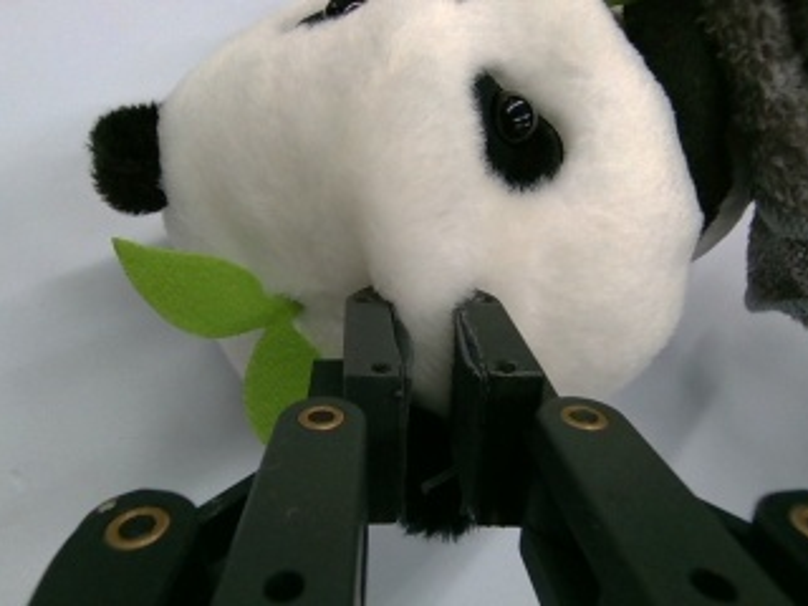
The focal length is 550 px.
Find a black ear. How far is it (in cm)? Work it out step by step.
Position in the image: (127, 157)
Edges: (122, 108), (130, 214)
Apparent span = √((130 − 122)² + (214 − 108)²) = 106 px
Real span ≈ 2.6 cm
Depth = focal length × real span ÷ apparent span = 550 × 2.6 ÷ 106 = 13.5 cm
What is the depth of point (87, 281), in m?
0.167
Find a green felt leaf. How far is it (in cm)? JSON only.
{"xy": [208, 294], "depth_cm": 12.5}
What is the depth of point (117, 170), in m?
0.125
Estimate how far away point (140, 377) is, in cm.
15.9
